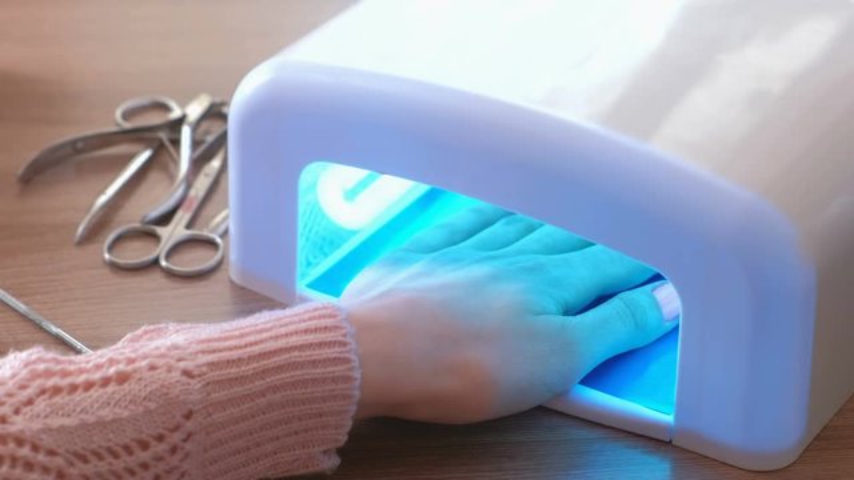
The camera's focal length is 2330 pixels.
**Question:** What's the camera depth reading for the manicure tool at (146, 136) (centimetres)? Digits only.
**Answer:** 108

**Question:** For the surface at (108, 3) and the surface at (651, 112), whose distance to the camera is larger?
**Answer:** surface at (108, 3)

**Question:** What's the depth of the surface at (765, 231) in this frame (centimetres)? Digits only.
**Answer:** 85

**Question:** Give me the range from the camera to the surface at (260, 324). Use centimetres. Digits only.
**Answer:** 88

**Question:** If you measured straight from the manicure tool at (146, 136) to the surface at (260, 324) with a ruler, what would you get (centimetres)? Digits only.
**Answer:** 22

